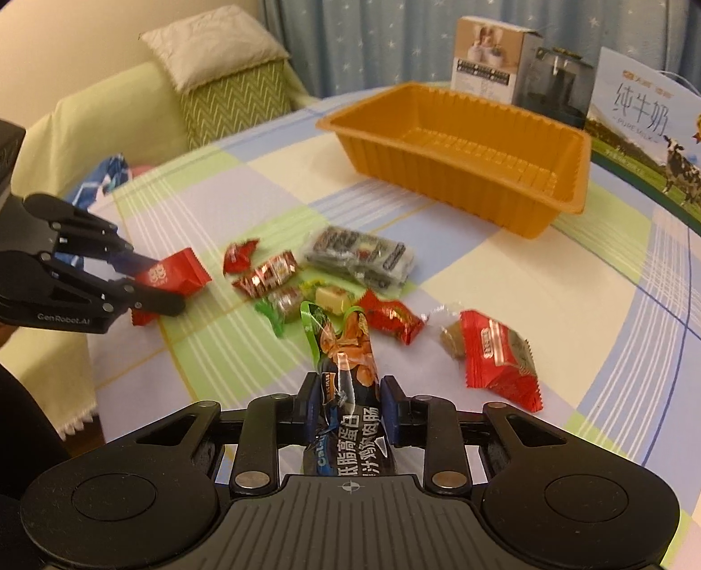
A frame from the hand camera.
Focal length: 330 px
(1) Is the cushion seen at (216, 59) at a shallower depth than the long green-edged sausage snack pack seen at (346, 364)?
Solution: No.
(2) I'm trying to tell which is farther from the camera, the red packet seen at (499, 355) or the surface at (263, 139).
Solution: The surface at (263, 139).
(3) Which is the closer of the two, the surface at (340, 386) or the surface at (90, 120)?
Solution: The surface at (340, 386).
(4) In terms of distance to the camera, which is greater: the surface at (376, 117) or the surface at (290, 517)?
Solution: The surface at (376, 117).
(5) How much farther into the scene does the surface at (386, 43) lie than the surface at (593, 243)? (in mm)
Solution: 564 millimeters.
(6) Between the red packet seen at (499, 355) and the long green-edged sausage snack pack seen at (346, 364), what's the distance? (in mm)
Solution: 84 millimeters.
